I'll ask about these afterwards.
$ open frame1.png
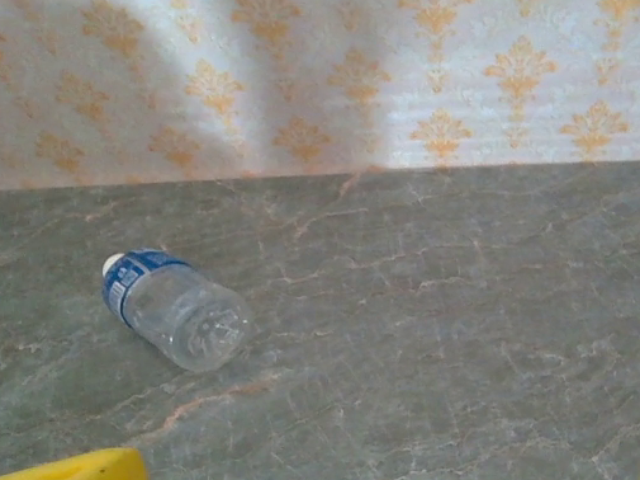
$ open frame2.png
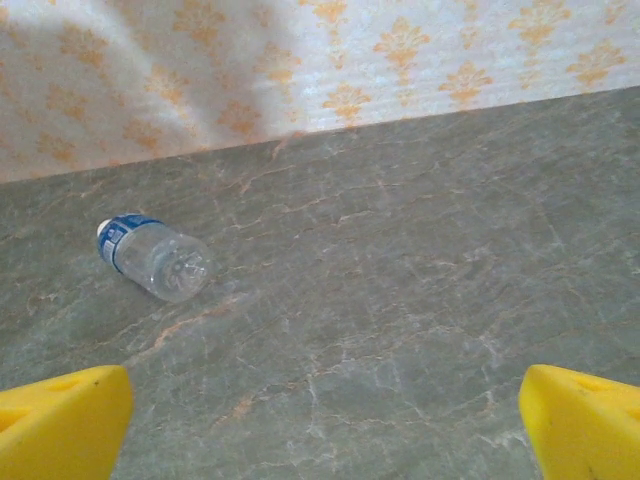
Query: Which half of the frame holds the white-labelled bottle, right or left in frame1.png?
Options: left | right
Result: left
